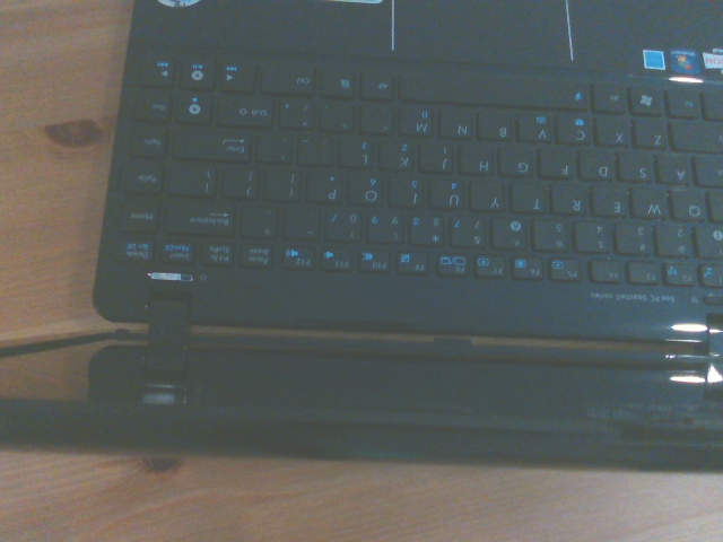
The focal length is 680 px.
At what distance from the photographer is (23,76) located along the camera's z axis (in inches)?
12.94

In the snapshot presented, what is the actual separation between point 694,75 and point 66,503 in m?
0.348

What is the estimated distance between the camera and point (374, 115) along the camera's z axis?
0.320 meters

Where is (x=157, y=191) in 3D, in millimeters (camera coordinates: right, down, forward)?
(-88, -39, 303)

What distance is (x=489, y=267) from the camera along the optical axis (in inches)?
11.93

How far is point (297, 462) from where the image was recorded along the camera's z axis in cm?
29.3

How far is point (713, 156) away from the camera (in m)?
0.328

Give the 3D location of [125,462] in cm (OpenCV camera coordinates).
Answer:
(-9.7, 7.7, 28.8)

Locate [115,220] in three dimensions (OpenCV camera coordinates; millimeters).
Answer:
(-105, -25, 298)

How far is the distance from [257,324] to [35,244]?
0.356 feet

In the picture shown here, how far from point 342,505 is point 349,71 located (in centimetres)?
19.7

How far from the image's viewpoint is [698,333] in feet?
0.996

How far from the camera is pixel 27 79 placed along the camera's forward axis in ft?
1.077

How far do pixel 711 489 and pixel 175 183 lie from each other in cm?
27.1

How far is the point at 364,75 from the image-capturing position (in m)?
0.326

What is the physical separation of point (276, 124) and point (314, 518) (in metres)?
0.176

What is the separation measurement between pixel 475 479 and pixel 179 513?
0.125m

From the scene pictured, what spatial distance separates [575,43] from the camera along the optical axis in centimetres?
33.8
